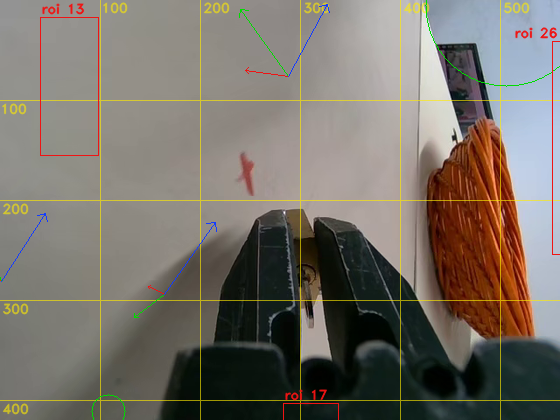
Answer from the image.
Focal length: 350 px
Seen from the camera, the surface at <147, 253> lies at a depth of 9.3 cm.
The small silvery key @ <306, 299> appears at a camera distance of 9.2 cm.
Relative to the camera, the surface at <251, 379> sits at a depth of 4.6 cm.
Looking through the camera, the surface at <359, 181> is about 22.2 cm away.
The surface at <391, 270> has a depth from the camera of 7.1 cm.
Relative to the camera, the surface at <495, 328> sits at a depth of 29.6 cm.
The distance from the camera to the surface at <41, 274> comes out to 7.3 cm.
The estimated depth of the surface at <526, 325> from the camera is 28.0 cm.
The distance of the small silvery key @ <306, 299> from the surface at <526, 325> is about 28.3 cm.
